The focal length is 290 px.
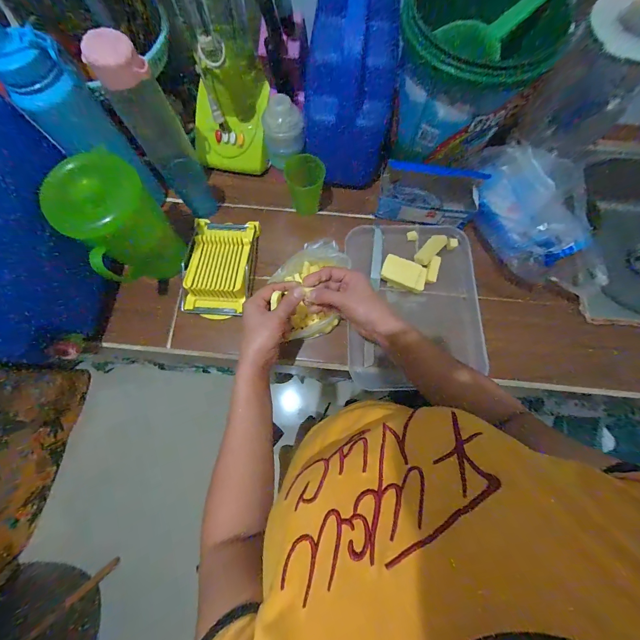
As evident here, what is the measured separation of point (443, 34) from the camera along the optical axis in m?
0.439

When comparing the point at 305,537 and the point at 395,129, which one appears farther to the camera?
the point at 395,129

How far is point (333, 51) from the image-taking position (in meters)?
0.462

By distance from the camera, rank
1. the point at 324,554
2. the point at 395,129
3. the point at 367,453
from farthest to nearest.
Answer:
1. the point at 395,129
2. the point at 367,453
3. the point at 324,554

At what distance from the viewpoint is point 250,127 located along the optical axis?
1.802ft

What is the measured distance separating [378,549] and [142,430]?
0.565 meters

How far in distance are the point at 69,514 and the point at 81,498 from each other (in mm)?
25

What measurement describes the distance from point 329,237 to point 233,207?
0.210 meters

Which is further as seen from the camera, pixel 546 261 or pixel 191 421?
pixel 191 421

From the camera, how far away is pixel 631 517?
18.4cm

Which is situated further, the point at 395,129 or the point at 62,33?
the point at 395,129

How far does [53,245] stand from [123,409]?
318 millimetres

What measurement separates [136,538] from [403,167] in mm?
834

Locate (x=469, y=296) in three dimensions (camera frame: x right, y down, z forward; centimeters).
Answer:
(27.6, -4.4, 53.3)

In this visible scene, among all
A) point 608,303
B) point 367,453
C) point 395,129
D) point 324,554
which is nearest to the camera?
point 324,554

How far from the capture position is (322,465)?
27.8 cm

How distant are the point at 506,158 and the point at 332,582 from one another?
2.085ft

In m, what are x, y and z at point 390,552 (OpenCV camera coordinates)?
(0.048, 0.160, 0.200)

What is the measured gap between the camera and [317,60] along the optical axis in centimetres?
47.2

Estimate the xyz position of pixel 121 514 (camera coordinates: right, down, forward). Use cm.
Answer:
(-36.0, 35.3, 52.4)

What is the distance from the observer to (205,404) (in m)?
0.705

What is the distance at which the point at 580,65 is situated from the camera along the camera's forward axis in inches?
17.50

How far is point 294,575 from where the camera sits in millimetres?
210
